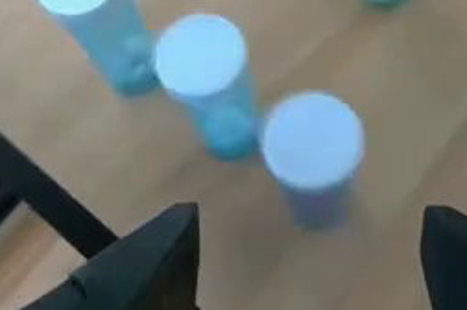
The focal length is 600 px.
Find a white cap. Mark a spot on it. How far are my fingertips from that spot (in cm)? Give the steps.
Where the fingertips would meet: pixel (323, 235), depth ≈ 11.0 cm
White cap: pixel (311, 141), depth ≈ 16.1 cm
Forward = object depth − fingertip depth = 16.1 − 11.0 = 5.1 cm
Right of the fingertips ≈ 0.1 cm
Down from the fingertips ≈ -1.6 cm
Straight-line distance = √(forward² + right² + down²) = √(5.1² + 0.1² + (-1.6)²) = 5.3 cm
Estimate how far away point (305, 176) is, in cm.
15.7
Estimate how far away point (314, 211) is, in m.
0.183
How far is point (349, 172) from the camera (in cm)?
15.7
